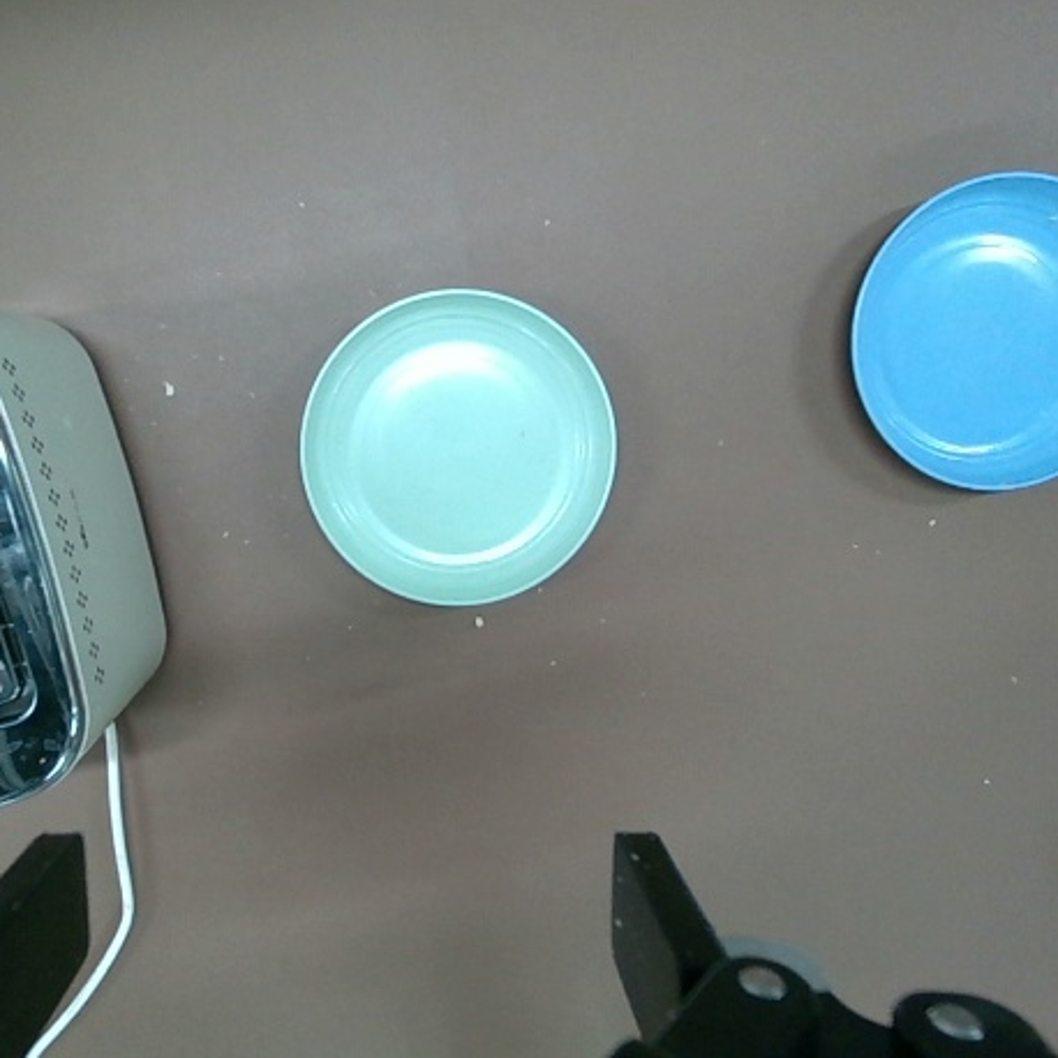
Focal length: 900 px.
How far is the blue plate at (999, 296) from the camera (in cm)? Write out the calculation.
Real size ~ 19.7 cm
Opposite edges: (996, 174), (996, 488)
Size in the image = 488 - 174 = 314 px
Depth = focal length * real size / size in the image = 900 * 19.7 / 314 = 56.5 cm
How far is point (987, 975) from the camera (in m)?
0.642
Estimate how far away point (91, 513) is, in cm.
48.5
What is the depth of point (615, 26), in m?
0.556
